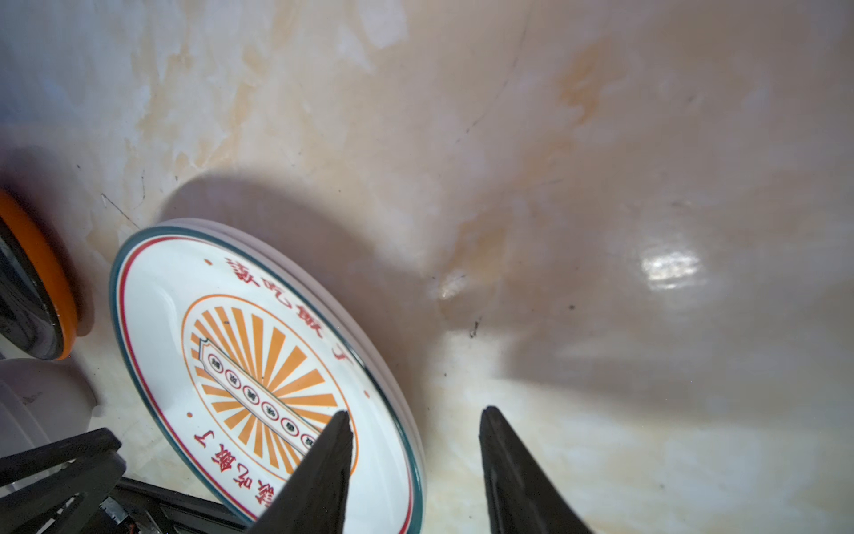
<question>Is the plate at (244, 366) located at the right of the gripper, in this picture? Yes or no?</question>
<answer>No</answer>
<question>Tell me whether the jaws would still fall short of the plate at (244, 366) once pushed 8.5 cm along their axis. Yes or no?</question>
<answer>No</answer>
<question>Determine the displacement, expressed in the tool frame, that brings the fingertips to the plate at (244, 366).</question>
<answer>Left by 8.6 cm, down by 2.8 cm, forward by 5.1 cm</answer>
